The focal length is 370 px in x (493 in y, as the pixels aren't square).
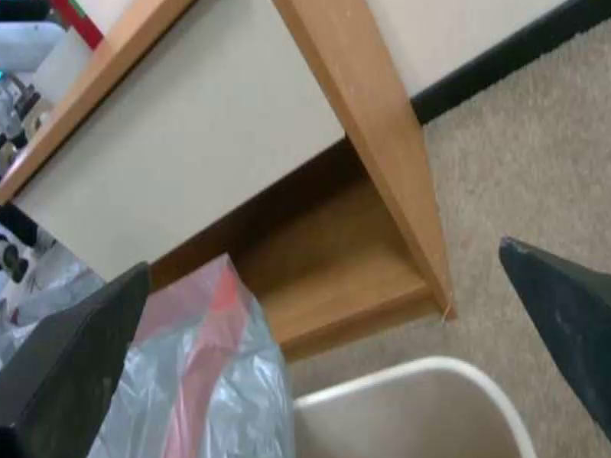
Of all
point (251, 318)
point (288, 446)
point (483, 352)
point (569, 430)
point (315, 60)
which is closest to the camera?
point (288, 446)

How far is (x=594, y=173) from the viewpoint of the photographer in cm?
50.1

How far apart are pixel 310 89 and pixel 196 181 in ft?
0.486

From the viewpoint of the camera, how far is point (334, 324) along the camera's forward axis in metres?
0.549

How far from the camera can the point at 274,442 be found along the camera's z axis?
19.9 cm

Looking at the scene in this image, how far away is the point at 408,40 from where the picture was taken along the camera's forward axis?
65.0cm

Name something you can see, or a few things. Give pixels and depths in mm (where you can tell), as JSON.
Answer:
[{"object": "bag", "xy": [194, 381]}, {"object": "table", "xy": [194, 126], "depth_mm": 363}]

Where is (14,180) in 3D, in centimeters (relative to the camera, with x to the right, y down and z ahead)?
(-31.6, -4.0, 39.3)

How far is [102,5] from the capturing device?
0.638m

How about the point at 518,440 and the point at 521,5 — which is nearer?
the point at 518,440

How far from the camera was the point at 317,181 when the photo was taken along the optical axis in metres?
0.729

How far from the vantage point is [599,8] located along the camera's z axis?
59.9cm

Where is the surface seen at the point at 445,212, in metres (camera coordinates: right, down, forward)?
(0.224, -0.019, 0.607)

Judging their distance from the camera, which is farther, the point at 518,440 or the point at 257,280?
the point at 257,280

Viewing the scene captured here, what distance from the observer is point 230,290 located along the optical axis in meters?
0.240

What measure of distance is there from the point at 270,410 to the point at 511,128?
570 mm

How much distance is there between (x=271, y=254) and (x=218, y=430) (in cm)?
50.9

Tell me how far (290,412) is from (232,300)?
0.063 m
